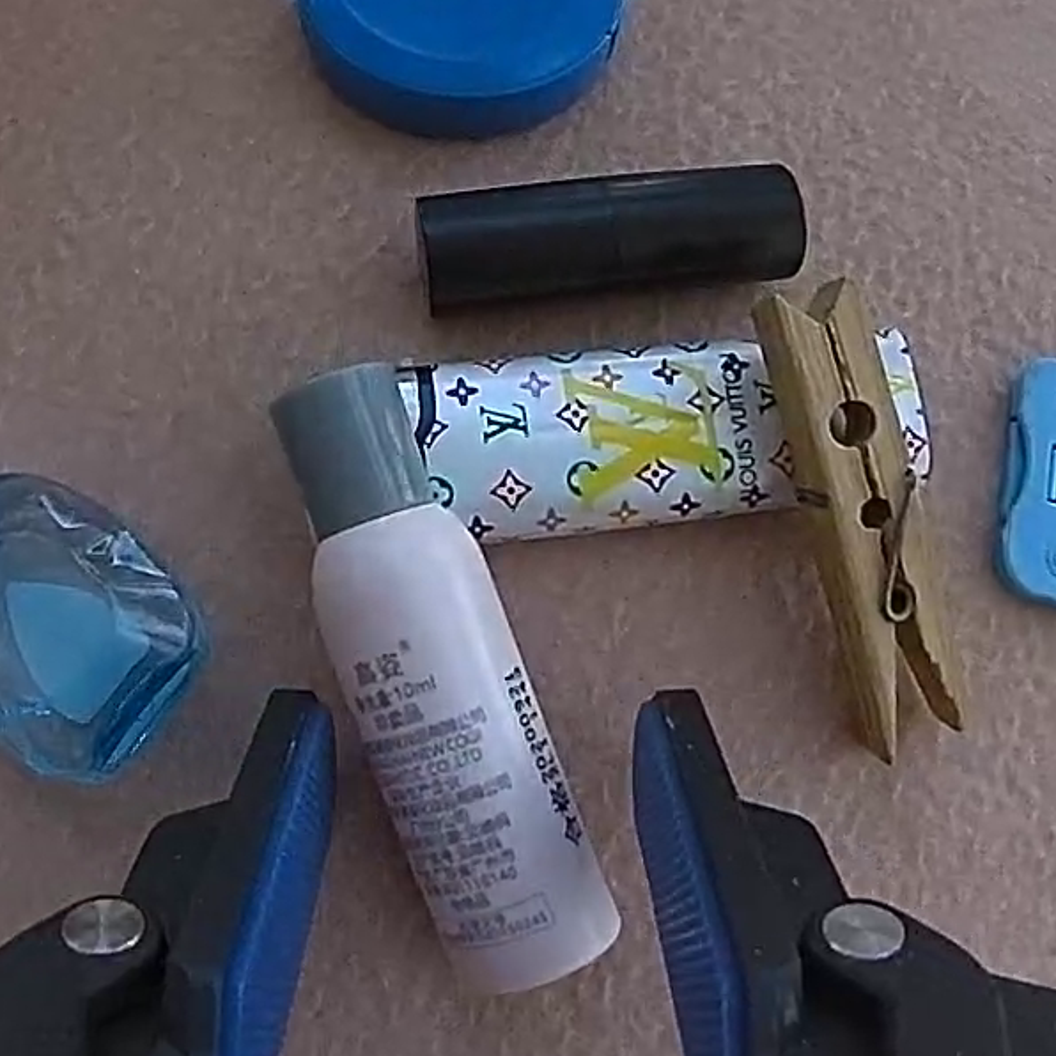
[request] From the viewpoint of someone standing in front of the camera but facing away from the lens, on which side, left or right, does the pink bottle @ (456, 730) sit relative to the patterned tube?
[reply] Left.
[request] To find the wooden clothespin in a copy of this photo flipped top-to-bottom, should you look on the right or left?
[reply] Right.
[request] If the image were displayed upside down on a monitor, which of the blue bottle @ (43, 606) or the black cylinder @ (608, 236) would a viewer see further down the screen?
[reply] The black cylinder.
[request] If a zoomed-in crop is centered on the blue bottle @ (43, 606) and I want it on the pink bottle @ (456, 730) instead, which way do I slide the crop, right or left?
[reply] Right.
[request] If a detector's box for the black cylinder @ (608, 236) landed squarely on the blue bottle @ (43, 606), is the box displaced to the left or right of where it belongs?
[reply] Left.
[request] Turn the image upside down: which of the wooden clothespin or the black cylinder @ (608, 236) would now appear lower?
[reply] The black cylinder.
